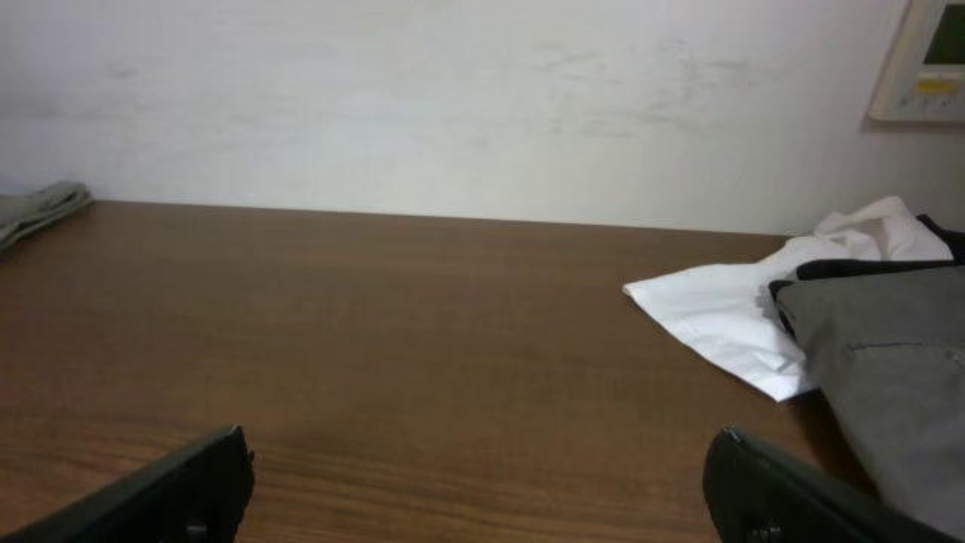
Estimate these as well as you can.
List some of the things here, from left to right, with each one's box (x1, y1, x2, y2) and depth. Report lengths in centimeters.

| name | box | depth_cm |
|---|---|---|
| gray folded cloth | [0, 181, 92, 250] | 62.8 |
| white cloth | [624, 196, 953, 401] | 43.5 |
| gray folded cloth | [778, 267, 965, 538] | 32.6 |
| white wall control panel | [870, 0, 965, 122] | 50.7 |

